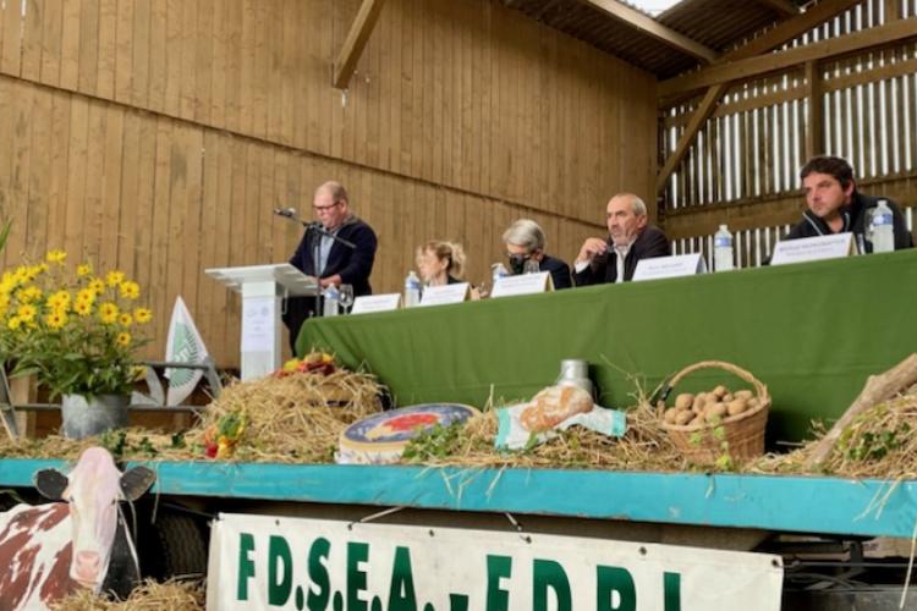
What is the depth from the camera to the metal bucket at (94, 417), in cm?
460.5
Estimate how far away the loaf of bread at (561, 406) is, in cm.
290.6
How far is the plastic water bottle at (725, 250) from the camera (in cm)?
340.6
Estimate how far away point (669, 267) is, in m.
3.330
